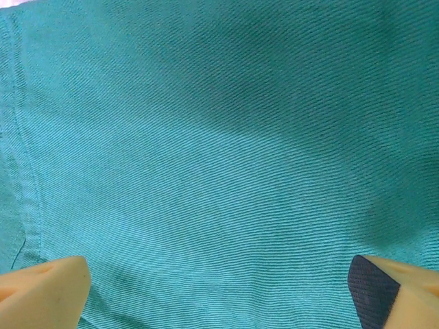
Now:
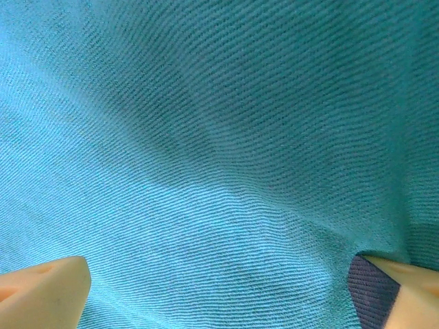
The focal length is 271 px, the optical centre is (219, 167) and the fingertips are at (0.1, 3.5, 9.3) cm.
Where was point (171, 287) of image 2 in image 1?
[221, 243]
